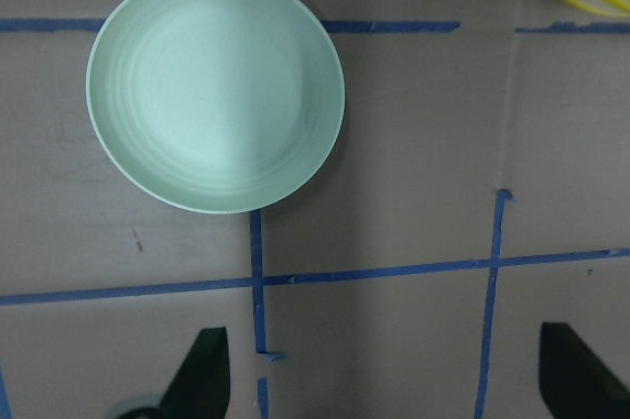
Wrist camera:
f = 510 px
How big is the gap between the gripper tips and the plate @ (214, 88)?
A) 49.5cm
B) 19.8cm
C) 31.3cm
C
